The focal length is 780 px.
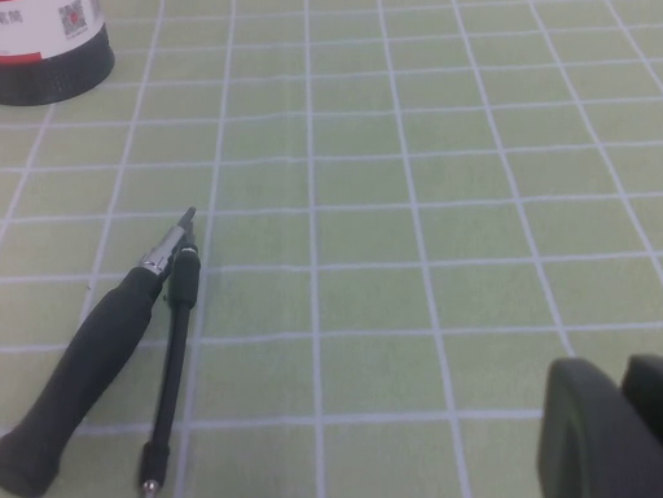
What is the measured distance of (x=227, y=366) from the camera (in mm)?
304

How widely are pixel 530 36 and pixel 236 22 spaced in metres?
0.190

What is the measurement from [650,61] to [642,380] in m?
0.419

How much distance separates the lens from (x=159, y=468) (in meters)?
0.267

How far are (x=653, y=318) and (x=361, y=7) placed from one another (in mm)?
307

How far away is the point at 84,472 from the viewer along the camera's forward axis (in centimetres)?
27.0

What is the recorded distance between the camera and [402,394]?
29.4 cm

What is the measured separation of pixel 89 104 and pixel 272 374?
22.8cm

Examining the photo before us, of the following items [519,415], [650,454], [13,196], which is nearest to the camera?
[650,454]

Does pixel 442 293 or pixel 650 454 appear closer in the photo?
pixel 650 454

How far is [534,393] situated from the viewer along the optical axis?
295mm

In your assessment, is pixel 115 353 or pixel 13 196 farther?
pixel 13 196

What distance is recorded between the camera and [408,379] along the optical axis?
30.0cm

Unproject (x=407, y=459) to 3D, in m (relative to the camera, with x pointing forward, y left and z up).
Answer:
(0.274, -0.027, -0.074)

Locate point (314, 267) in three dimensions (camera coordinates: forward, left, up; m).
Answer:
(0.346, 0.008, -0.008)

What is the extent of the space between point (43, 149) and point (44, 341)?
0.458 feet

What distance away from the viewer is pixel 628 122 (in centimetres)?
42.9

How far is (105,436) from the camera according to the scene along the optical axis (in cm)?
28.1

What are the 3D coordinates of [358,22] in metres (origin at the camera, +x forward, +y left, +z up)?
(0.518, -0.017, 0.149)

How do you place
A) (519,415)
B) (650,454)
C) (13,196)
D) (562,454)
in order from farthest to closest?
(13,196), (519,415), (562,454), (650,454)

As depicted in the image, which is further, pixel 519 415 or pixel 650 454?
pixel 519 415

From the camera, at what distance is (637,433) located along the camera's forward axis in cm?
9.1

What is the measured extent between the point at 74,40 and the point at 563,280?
0.949ft
